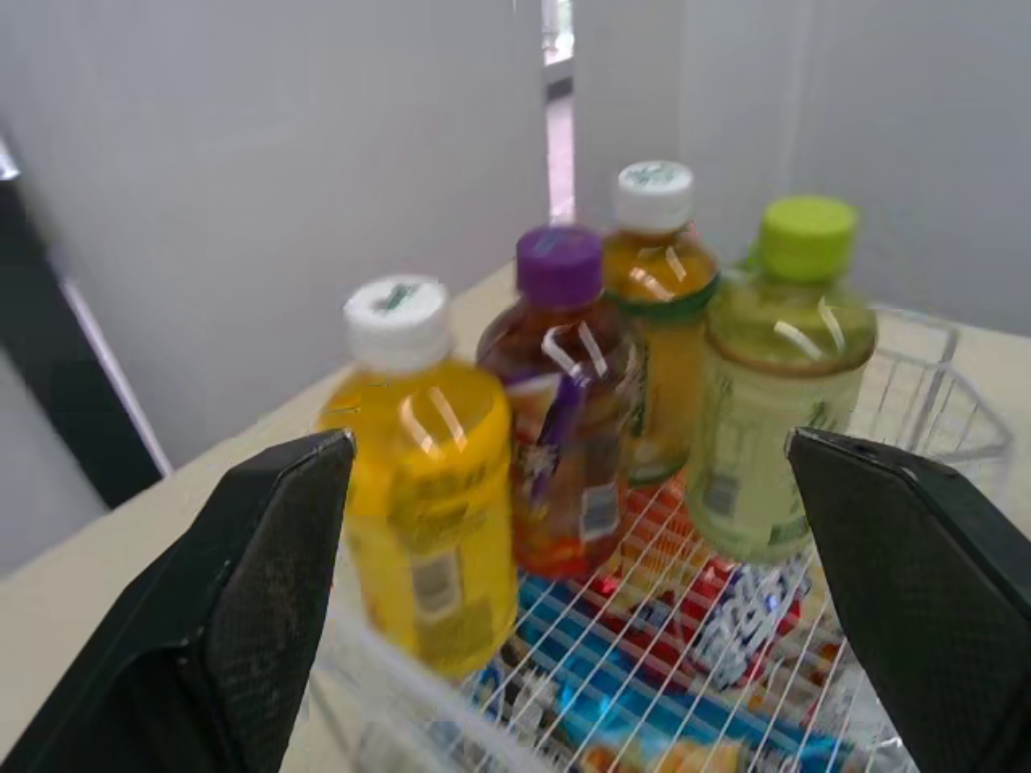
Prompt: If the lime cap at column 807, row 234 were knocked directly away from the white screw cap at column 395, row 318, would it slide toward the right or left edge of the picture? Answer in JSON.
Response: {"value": "right"}

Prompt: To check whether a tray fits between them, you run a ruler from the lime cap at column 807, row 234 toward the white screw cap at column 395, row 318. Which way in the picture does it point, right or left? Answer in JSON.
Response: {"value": "left"}

